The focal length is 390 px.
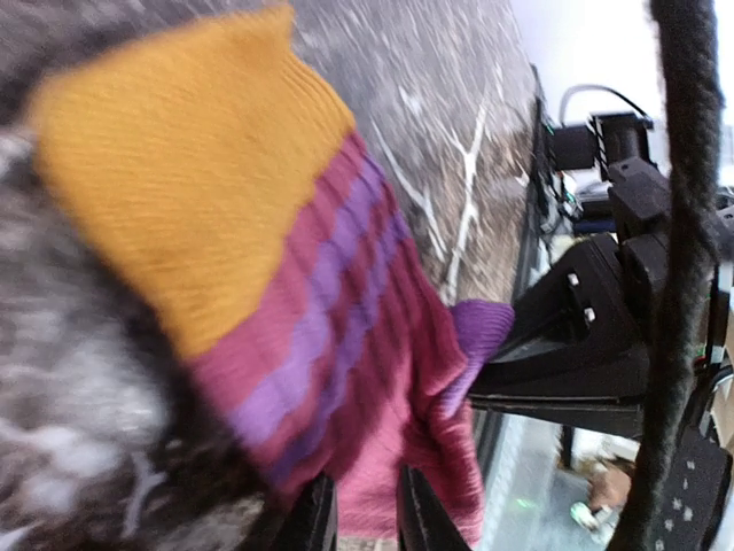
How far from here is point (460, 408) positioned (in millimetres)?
127

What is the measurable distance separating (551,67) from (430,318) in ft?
2.082

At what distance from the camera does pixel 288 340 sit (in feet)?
0.285

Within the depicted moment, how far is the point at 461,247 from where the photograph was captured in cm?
19.3

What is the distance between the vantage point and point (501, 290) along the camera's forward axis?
0.841 ft

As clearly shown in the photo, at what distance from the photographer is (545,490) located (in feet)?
1.772

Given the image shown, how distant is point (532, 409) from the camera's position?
12.1cm

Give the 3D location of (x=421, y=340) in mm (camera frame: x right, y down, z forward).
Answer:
(21, 21, 126)

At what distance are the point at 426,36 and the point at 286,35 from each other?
4.52 inches

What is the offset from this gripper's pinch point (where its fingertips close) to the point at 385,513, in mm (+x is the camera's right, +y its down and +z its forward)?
(7, 22, 18)

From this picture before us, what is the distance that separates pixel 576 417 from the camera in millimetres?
114

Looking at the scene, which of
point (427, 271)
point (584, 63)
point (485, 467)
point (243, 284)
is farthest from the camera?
point (584, 63)

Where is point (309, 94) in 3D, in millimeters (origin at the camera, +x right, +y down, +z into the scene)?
(-13, -47, 94)

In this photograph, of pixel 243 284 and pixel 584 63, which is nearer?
pixel 243 284

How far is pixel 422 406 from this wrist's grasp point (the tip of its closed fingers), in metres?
0.041

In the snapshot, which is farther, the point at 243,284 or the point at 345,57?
the point at 345,57

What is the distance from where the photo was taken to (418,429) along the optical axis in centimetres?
12.7

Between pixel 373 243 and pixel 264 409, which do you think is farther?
pixel 373 243

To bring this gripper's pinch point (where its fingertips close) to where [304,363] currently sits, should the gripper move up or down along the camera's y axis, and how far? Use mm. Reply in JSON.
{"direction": "up", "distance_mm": 32}

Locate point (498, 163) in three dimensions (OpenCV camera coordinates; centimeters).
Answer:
(10.0, -8.1, 26.2)

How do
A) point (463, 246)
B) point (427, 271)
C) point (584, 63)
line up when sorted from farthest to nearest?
point (584, 63) → point (463, 246) → point (427, 271)

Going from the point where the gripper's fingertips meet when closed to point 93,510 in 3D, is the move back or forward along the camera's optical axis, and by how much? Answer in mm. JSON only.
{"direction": "back", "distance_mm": 40}

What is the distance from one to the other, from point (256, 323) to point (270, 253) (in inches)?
0.60

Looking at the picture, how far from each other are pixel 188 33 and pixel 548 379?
5.28 inches

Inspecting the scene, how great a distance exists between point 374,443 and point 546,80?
27.03 inches

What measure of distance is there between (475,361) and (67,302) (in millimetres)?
117

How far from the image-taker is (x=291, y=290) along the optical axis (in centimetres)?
8.9
